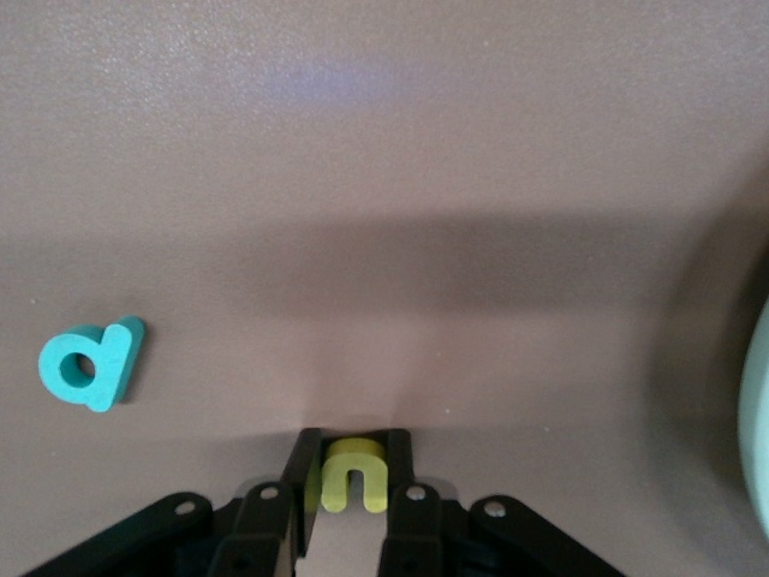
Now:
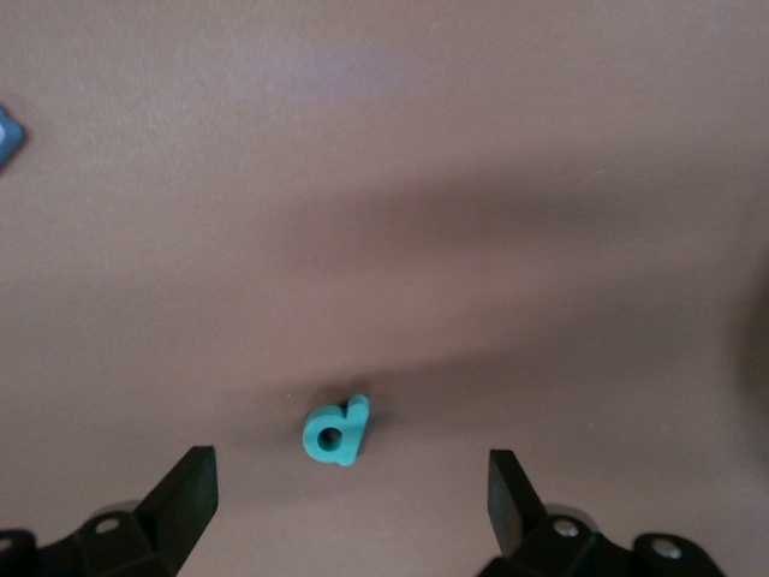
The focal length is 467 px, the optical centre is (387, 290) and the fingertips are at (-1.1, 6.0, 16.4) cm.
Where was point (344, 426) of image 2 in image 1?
[98, 354]
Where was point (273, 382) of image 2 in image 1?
[14, 280]
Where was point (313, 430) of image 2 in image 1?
[55, 353]
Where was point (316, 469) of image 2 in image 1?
[54, 407]
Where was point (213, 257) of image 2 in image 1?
out of view
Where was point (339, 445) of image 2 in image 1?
[91, 381]
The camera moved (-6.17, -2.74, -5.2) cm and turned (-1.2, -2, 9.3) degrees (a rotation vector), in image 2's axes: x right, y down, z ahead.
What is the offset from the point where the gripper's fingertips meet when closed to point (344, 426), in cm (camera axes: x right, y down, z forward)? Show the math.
Same point in image 1: (98, 354)
Lens distortion: small
With the camera's turn undone = (98, 354) rotated by (1.2, 2, -9.3) degrees = (134, 386)
Disparity in x = 134 − 344 = -210 px
Pixels from centre = 134 − 387 = -253 px
Depth = (focal length × move right − pixels from centre × move ahead) ÷ disparity = (467 × (-6.17) − (-253) × (-5.2)) ÷ (-210) = (-2881.39 − 1315.6) ÷ (-210) = -4196.99 ÷ (-210) = 20.0 cm
Right of the camera = (x − centre x) × depth ÷ focal length = (344 − 387) × 20.0 ÷ 467 = -1.8 cm
Down from the camera = (y − centre y) × depth ÷ focal length = (426 − 290) × 20.0 ÷ 467 = 5.8 cm
Offset = (right, down, depth) − fingertips = (-1.8, 5.8, 20.0) − (-1.1, 6.0, 16.4) = (-0.7, -0.2, 3.6) cm
Would the fingertips close on that exact spot? no
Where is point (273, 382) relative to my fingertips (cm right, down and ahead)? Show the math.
Same point in image 1: (14, 280)
Lens distortion: small
With the camera's turn undone = (14, 280) rotated by (1.2, 2, -9.3) degrees = (43, 328)
Disparity in x = 43 − 273 = -230 px
Pixels from centre = 43 − 387 = -344 px
Depth = (focal length × move right − pixels from centre × move ahead) ÷ disparity = (467 × (-6.17) − (-344) × (-5.2)) ÷ (-230) = (-2881.39 − 1788.8) ÷ (-230) = -4670.19 ÷ (-230) = 20.3 cm
Right of the camera = (x − centre x) × depth ÷ focal length = (273 − 387) × 20.3 ÷ 467 = -5.0 cm
Down from the camera = (y − centre y) × depth ÷ focal length = (382 − 290) × 20.3 ÷ 467 = 4.0 cm
Offset = (right, down, depth) − fingertips = (-5.0, 4.0, 20.3) − (-1.1, 6.0, 16.4) = (-3.9, -2.0, 3.9) cm
Would the fingertips close on that exact spot? no
